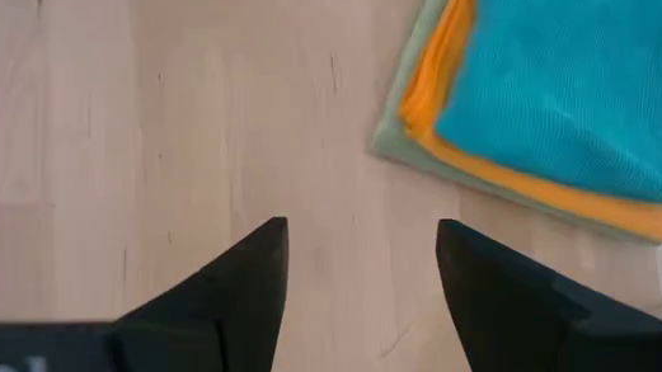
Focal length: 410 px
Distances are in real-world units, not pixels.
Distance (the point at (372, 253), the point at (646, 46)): 19.7 cm
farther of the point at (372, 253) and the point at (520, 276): the point at (372, 253)
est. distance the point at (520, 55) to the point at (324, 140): 11.6 cm
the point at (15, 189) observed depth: 22.2 cm
